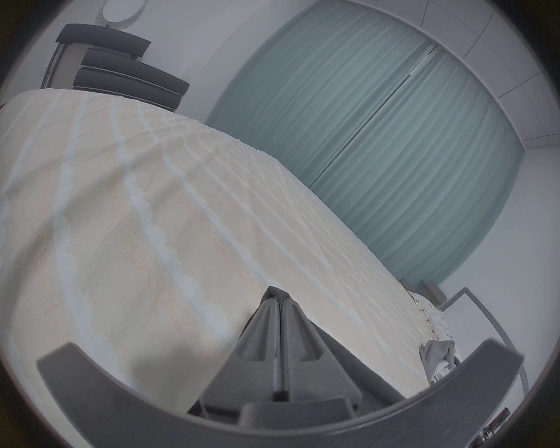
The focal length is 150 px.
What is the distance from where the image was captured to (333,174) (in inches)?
51.03

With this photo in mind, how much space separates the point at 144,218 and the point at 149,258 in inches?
1.71

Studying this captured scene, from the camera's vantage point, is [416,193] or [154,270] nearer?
[154,270]

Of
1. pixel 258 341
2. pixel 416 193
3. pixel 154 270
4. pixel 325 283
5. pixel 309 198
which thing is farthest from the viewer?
pixel 416 193

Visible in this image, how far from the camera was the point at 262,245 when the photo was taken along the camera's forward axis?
0.693ft

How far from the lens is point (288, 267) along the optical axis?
21.2 centimetres

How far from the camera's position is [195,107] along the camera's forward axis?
55.40 inches

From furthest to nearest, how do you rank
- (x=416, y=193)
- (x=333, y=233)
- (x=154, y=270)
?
(x=416, y=193)
(x=333, y=233)
(x=154, y=270)

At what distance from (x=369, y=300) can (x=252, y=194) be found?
37.7 cm

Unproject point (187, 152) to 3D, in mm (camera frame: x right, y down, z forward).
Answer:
(-184, -146, 262)

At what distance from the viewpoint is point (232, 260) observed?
0.156 m

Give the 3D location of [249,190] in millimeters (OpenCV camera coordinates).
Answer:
(-65, -74, 325)

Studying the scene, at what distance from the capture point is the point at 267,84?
1.283 m

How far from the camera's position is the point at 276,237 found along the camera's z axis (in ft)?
0.838

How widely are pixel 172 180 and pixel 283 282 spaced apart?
0.655ft

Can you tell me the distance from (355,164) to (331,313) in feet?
4.437

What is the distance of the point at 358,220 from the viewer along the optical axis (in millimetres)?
1291

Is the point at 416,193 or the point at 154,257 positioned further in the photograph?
the point at 416,193

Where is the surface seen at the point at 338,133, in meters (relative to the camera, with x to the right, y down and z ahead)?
(0.545, -0.822, 1.198)

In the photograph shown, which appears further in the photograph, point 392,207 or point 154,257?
point 392,207

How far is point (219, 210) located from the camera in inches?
7.96

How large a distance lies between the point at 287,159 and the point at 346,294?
1392mm

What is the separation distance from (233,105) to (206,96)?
35.7 cm
